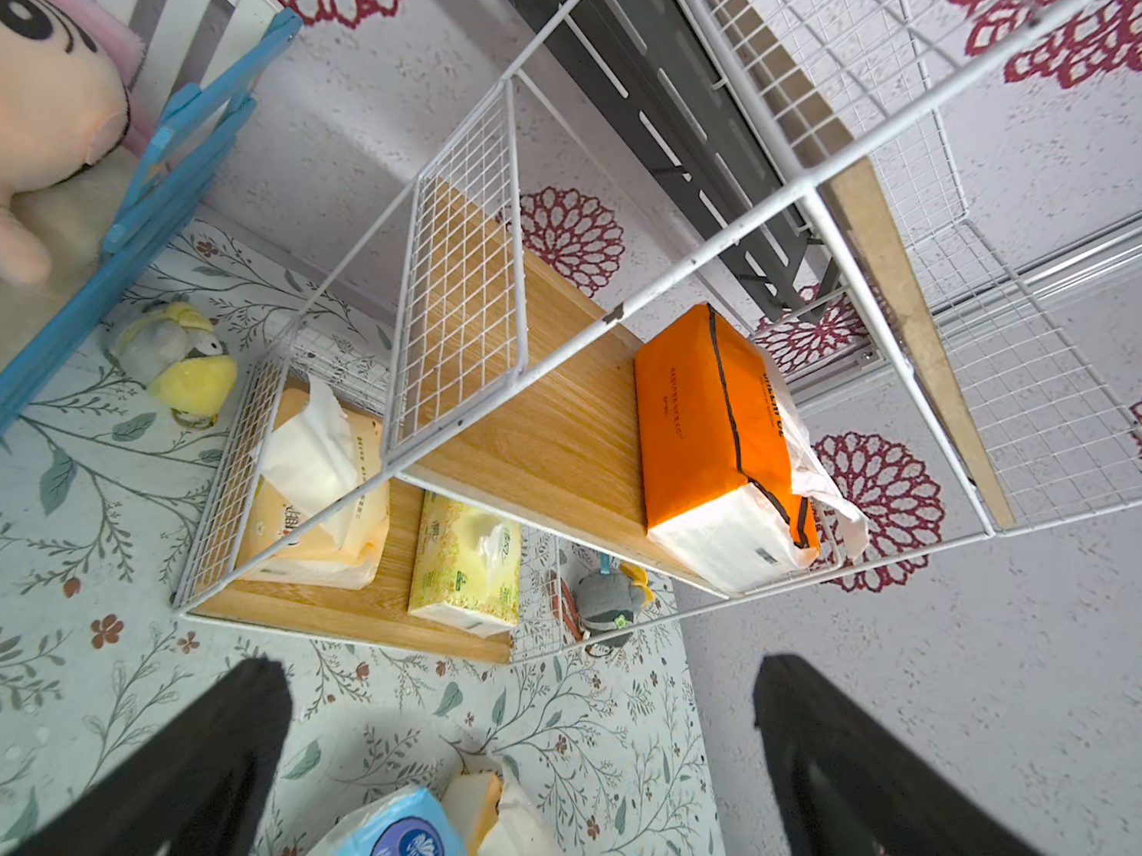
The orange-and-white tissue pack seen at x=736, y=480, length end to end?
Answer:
about 17.5 cm
